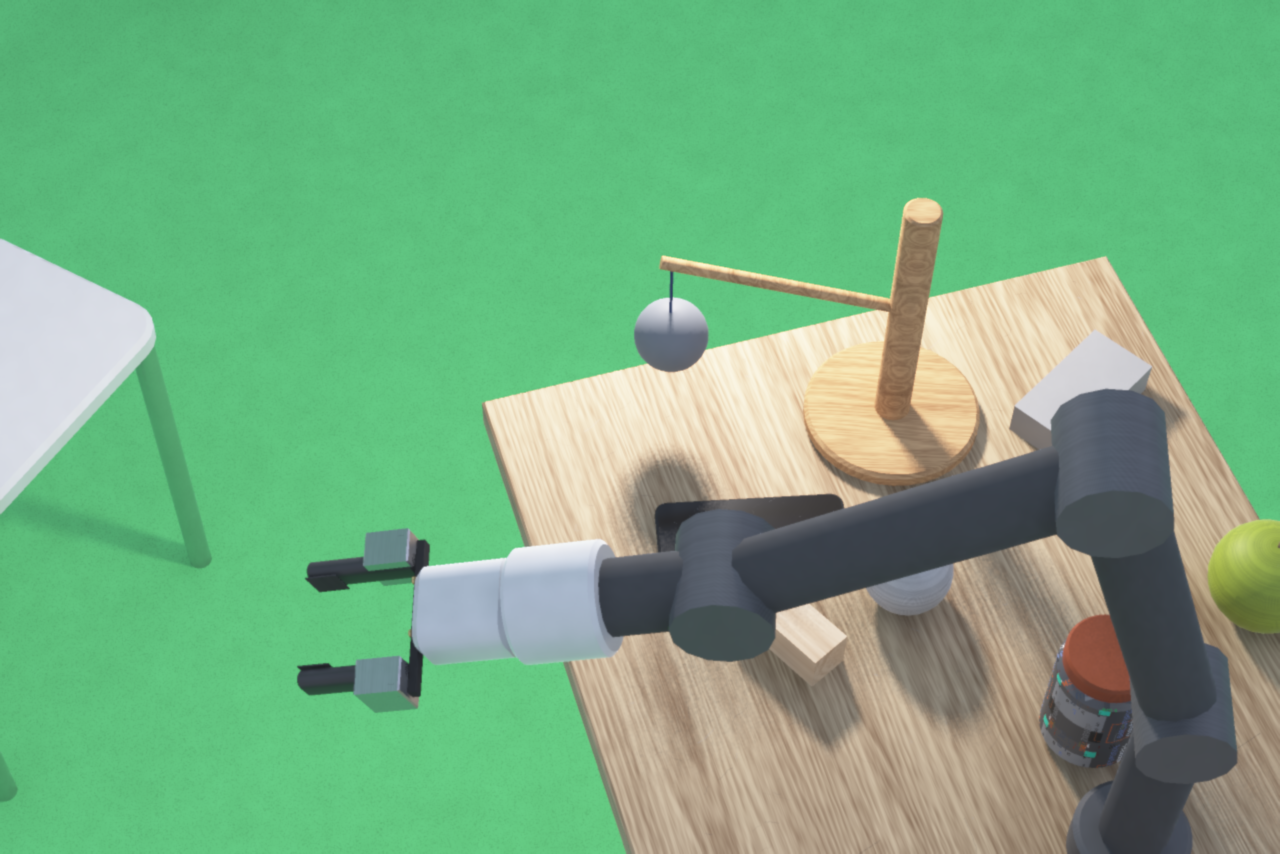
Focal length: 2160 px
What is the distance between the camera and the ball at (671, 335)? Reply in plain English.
The ball at (671, 335) lies at roughly 1.61 metres from the camera.
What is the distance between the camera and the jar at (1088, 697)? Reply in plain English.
The jar at (1088, 697) lies at roughly 1.46 metres from the camera.
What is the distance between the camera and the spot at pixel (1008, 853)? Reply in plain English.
The spot at pixel (1008, 853) lies at roughly 1.48 metres from the camera.
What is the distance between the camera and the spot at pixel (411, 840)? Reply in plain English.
The spot at pixel (411, 840) lies at roughly 2.52 metres from the camera.
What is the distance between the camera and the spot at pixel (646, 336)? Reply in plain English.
The spot at pixel (646, 336) lies at roughly 1.62 metres from the camera.
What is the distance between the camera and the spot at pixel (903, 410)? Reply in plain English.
The spot at pixel (903, 410) lies at roughly 1.68 metres from the camera.
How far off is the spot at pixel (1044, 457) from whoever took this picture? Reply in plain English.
From the lens, the spot at pixel (1044, 457) is about 1.14 metres away.
